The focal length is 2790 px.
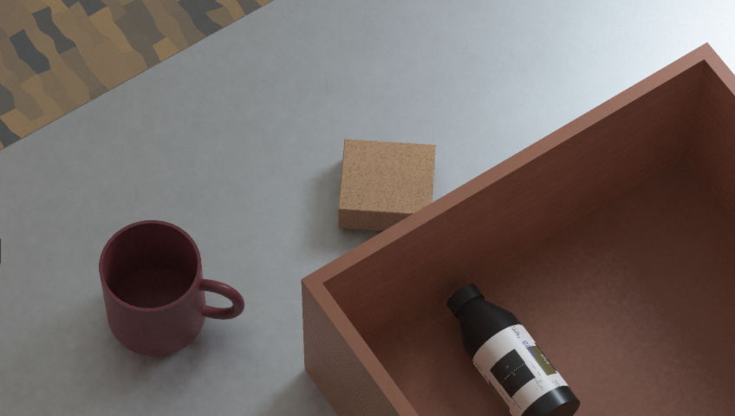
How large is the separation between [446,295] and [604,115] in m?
0.220

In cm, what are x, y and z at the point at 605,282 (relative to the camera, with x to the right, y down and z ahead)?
(20.4, 6.4, 239.6)

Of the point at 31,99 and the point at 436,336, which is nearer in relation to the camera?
the point at 436,336

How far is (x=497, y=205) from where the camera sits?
2.294 meters

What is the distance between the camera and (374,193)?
239.9 cm

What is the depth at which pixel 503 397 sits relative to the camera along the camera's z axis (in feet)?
7.583

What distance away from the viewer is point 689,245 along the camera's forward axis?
2413mm

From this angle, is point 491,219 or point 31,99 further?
point 31,99

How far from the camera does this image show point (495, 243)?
7.725 ft

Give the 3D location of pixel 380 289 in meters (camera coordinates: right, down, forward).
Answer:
(0.010, 0.066, 2.286)

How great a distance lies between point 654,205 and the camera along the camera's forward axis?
2.431 m

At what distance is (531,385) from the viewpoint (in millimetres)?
2294

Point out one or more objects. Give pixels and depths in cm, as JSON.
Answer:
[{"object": "bottle", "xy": [510, 358], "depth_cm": 230.6}, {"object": "box", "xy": [384, 183], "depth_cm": 240.4}]

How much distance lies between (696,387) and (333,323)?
34.7 centimetres

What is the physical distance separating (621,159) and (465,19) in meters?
0.235

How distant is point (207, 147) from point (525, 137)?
281mm

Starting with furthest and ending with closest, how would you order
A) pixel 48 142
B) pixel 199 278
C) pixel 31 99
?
pixel 31 99
pixel 48 142
pixel 199 278

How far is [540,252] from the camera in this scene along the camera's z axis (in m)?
2.409
